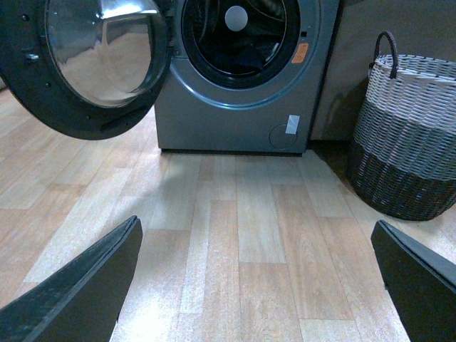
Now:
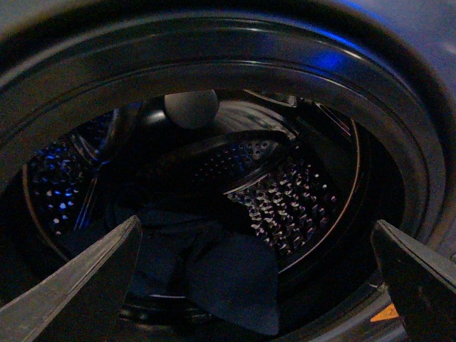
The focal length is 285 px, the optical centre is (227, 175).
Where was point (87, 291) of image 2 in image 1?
on the gripper
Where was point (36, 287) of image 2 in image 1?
on the gripper
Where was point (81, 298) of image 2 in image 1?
on the gripper
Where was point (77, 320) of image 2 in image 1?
on the gripper
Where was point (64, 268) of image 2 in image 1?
on the gripper
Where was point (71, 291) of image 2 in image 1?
on the gripper
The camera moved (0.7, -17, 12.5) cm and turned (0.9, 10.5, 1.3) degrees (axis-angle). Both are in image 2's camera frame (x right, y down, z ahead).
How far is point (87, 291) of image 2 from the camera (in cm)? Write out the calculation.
Same point in image 1: it moves with the camera, so can't triangulate
Estimated depth: about 6.9 cm
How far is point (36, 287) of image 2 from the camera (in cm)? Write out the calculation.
Same point in image 1: it moves with the camera, so can't triangulate
Estimated depth: about 6.5 cm
